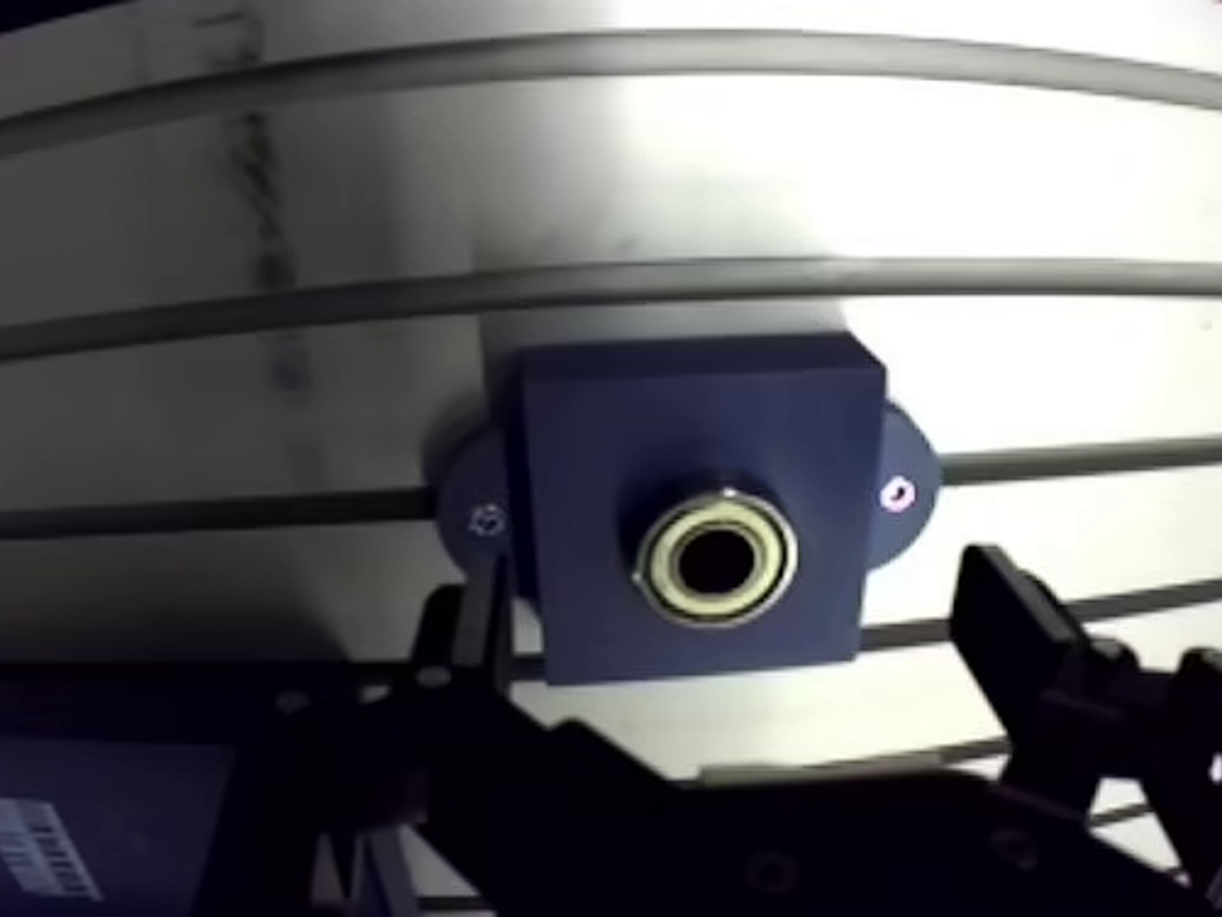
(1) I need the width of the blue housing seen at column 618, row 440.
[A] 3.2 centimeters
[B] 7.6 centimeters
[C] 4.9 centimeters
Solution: B
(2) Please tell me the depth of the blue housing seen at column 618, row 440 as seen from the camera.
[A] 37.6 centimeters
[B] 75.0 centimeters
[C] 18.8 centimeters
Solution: C
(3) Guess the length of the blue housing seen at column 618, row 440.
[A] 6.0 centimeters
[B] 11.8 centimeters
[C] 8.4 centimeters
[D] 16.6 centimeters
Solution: B
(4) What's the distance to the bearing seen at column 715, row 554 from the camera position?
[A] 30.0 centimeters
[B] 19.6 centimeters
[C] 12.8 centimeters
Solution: B
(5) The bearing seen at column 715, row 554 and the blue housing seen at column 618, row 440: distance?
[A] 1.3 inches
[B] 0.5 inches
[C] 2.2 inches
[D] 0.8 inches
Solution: A
